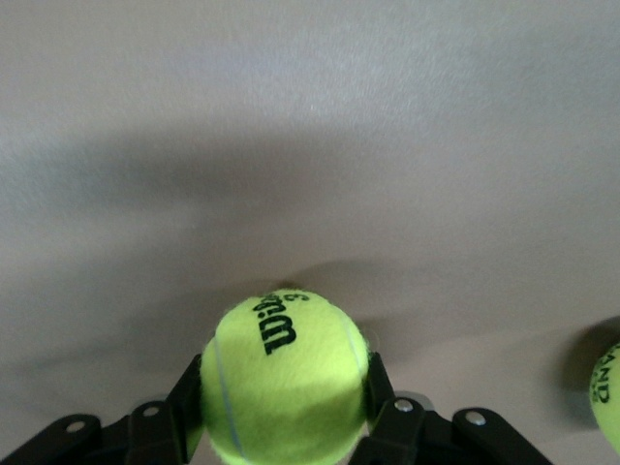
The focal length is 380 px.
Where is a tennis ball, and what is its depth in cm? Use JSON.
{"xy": [285, 360], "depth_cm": 12.5}
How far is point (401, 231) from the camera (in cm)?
16.5
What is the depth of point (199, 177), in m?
0.15
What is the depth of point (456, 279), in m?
0.17
